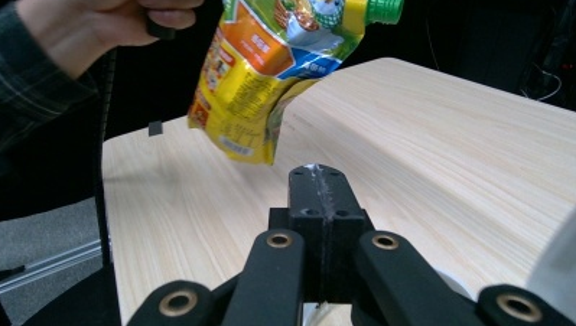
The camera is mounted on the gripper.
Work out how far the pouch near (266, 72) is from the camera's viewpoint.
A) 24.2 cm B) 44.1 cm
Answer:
A
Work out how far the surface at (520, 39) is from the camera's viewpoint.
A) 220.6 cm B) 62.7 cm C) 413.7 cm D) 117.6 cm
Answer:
D
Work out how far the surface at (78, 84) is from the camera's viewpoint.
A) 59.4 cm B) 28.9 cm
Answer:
B
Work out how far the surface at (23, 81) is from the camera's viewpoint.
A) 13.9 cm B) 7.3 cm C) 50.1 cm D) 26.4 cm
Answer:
D
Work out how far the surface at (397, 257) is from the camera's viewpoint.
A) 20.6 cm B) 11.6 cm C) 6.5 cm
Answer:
C
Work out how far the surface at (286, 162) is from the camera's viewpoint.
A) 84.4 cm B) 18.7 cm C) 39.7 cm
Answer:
C
